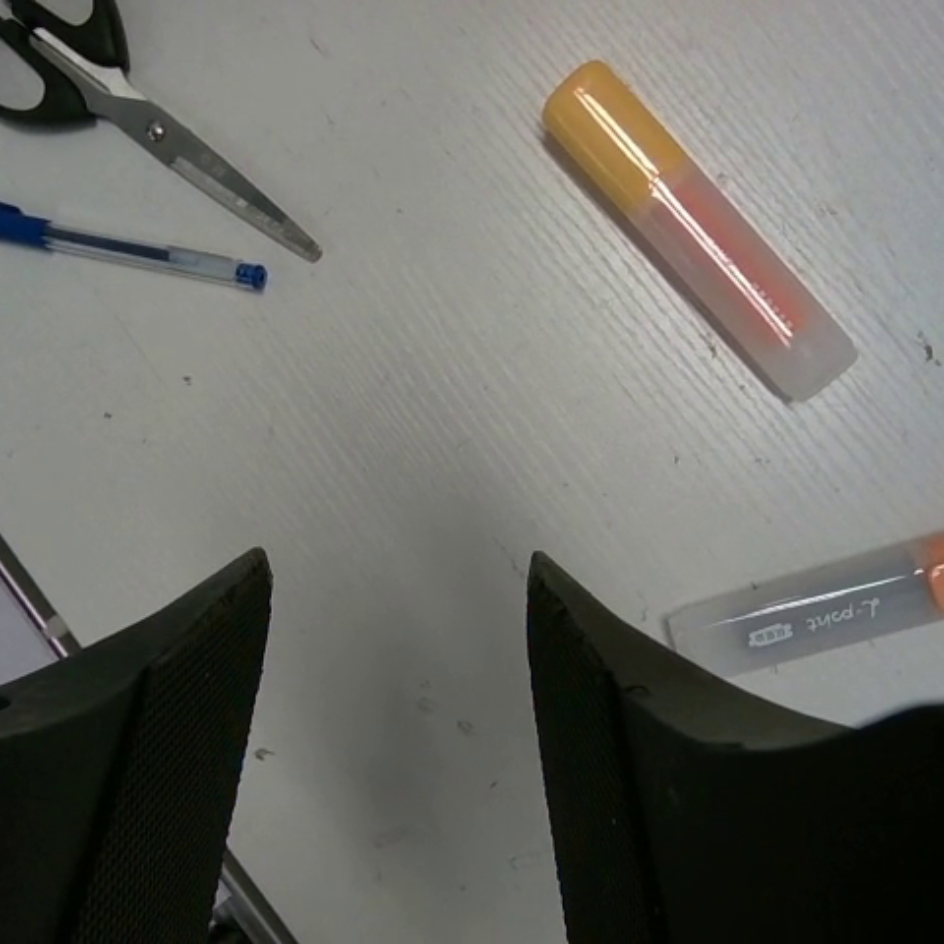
If you measured straight from the scissors at (77, 59) to the orange-yellow marker at (758, 303) with a ruler, what would you get? Give it in centimeters. A rough figure will do. Spell it out.
Answer: twenty-four centimetres
Looking at the picture, what's the actual width of the orange-yellow marker at (758, 303)? Give it in centimeters. A rough figure will do. Spell it out.
Answer: two centimetres
Quick question, how long is the orange-yellow marker at (758, 303)? Give it in centimeters. A rough figure will do. Spell it out.
Answer: twelve centimetres
